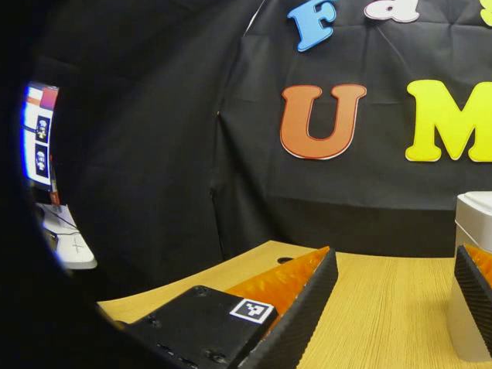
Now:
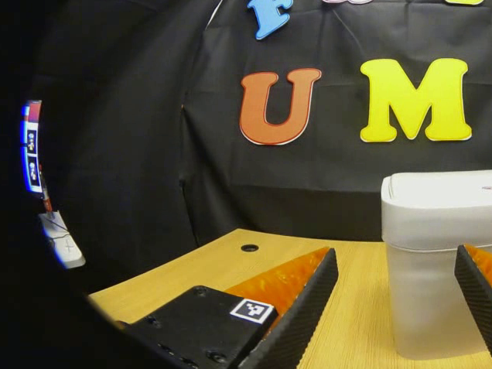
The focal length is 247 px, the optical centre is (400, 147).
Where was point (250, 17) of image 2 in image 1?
[291, 27]
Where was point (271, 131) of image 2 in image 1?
[314, 145]
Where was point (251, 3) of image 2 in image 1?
[291, 13]
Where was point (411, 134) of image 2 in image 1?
[455, 155]
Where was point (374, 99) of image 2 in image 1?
[420, 119]
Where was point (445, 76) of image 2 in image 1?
[488, 99]
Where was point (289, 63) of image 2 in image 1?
[333, 77]
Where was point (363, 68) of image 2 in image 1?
[410, 88]
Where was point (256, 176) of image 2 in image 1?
[295, 190]
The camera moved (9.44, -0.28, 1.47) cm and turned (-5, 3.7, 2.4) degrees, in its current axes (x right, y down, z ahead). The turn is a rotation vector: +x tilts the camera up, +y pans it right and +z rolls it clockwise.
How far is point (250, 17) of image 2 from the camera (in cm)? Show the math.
In image 1: (291, 27)
Lens distortion: too large to triangulate
Estimated depth ≈ 78.8 cm
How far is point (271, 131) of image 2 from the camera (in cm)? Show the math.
In image 1: (314, 145)
Lens distortion: too large to triangulate
Estimated depth ≈ 75.4 cm
